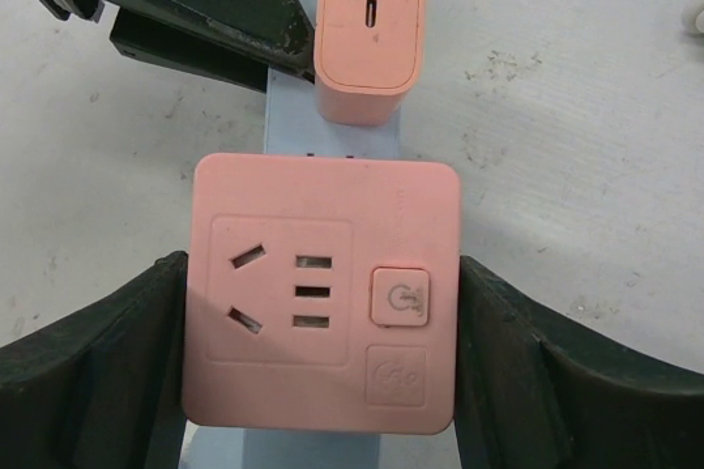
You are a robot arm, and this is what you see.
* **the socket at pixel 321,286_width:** 0.06m
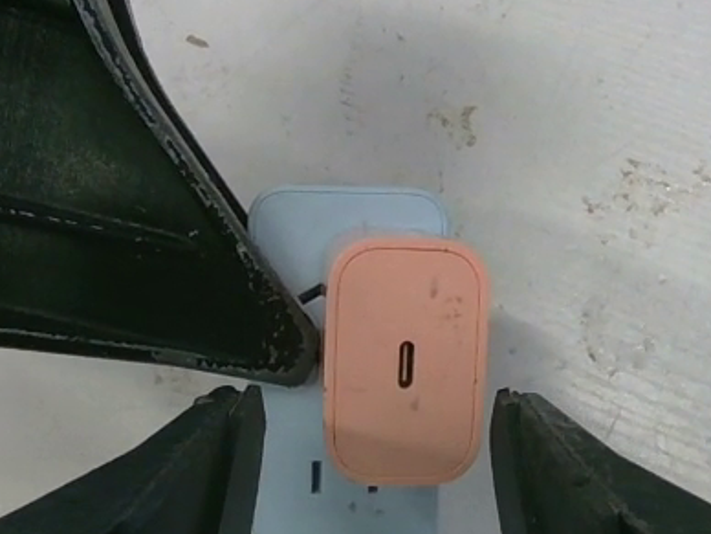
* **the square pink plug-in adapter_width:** 0.03m
